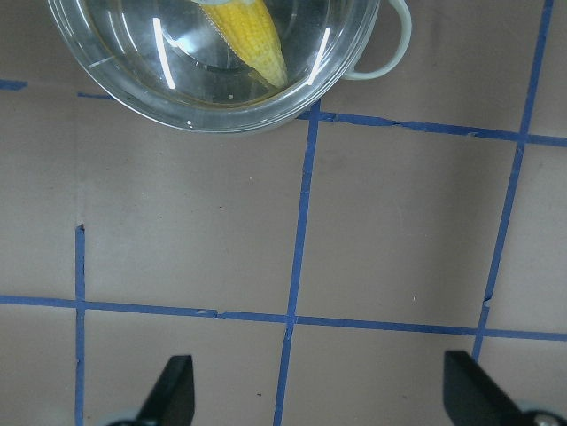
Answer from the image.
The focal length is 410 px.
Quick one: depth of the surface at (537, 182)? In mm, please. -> 471 millimeters
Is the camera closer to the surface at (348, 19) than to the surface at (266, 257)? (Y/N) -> Y
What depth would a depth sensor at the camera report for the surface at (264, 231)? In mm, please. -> 466 millimeters
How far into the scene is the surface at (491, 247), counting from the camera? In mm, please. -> 484 millimeters
